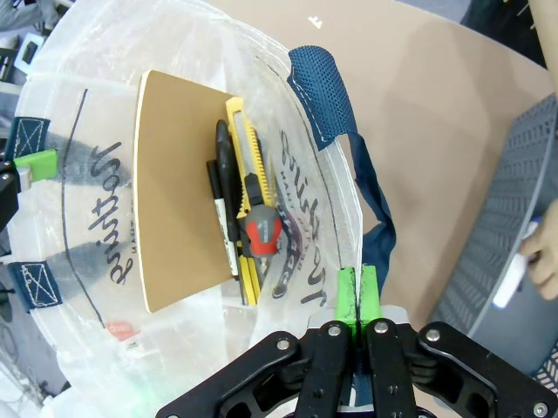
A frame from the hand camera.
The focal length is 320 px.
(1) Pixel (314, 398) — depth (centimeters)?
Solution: That's 7.2 cm.
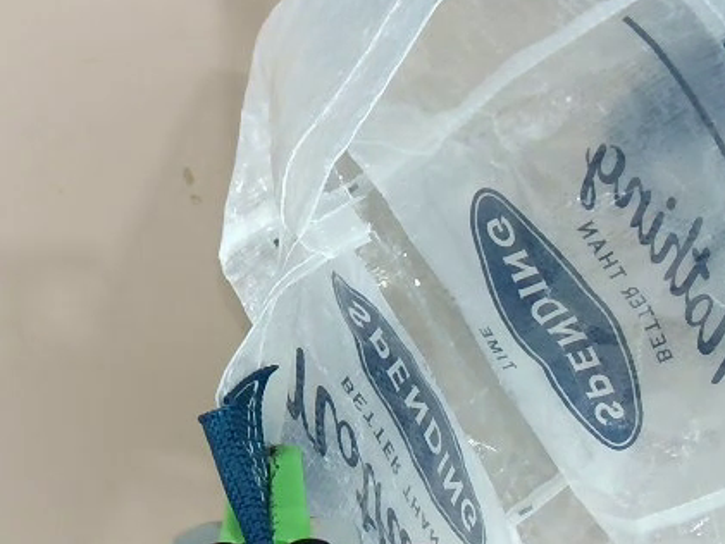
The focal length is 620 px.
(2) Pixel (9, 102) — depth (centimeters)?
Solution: That's 31.4 cm.
